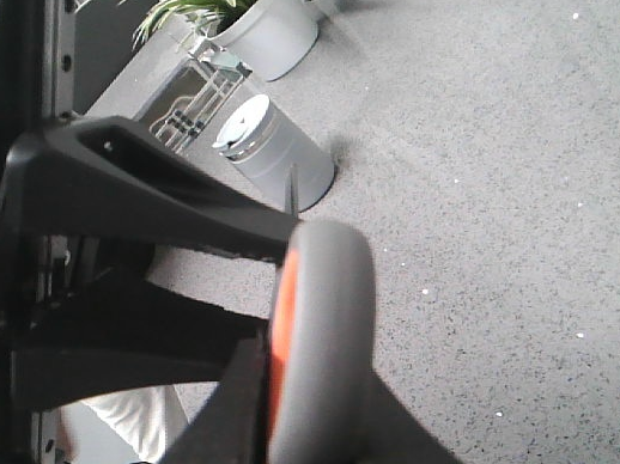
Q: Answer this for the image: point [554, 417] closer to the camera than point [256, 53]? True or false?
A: true
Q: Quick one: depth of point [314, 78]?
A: 38.1 inches
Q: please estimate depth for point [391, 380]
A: 18.7 inches
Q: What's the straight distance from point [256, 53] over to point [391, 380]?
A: 28.7 inches
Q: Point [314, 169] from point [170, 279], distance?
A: 12.4 inches
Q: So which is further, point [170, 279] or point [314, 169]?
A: point [170, 279]
